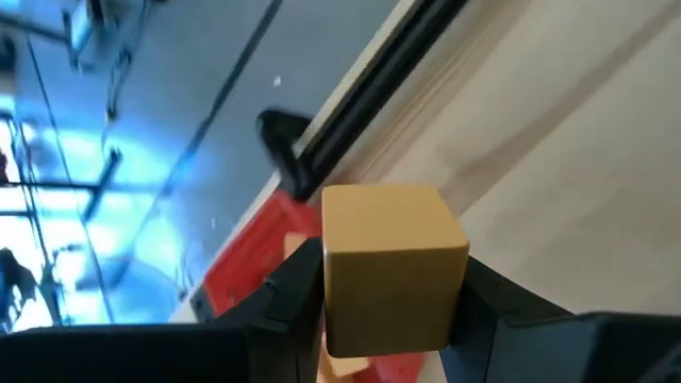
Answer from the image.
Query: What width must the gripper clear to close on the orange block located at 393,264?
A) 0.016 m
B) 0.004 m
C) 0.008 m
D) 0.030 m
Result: D
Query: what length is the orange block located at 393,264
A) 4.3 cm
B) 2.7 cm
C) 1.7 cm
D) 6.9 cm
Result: A
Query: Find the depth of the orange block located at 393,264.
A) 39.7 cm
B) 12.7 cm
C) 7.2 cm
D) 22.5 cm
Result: C
